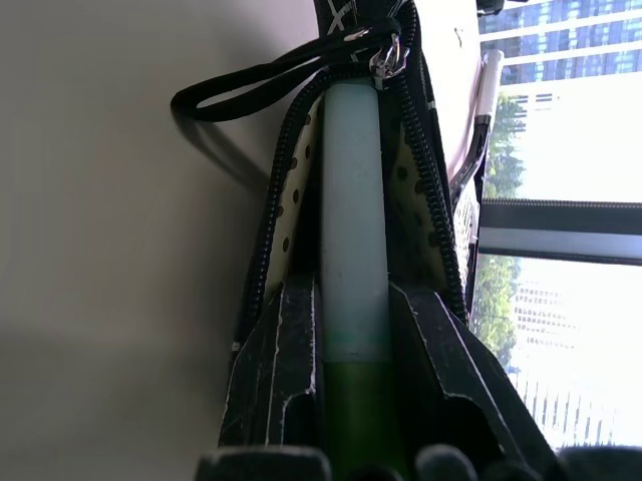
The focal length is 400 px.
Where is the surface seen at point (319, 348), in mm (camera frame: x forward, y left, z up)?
(68, -1, -18)

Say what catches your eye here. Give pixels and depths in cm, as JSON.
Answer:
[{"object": "stubby pale-and-lime green highlighter", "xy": [354, 251], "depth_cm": 9.0}]

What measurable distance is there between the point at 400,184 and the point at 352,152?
17 millimetres

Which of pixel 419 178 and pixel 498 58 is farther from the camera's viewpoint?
pixel 498 58

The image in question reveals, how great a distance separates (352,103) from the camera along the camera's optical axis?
10.4cm

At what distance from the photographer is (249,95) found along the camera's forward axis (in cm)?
11.8

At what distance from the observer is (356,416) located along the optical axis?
7.6 centimetres

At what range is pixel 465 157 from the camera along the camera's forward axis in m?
0.49

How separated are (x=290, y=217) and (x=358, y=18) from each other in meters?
0.06

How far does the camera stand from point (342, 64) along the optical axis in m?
0.10

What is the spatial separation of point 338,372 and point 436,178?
2.15 inches

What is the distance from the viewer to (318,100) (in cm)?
10.5

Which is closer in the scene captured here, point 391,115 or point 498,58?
point 391,115

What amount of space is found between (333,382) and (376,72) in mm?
78

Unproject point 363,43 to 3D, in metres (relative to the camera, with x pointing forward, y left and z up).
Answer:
(0.102, -0.012, 0.051)

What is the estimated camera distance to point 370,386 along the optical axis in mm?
78

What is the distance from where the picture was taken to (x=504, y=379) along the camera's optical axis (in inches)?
2.41

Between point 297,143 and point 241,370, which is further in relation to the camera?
point 297,143
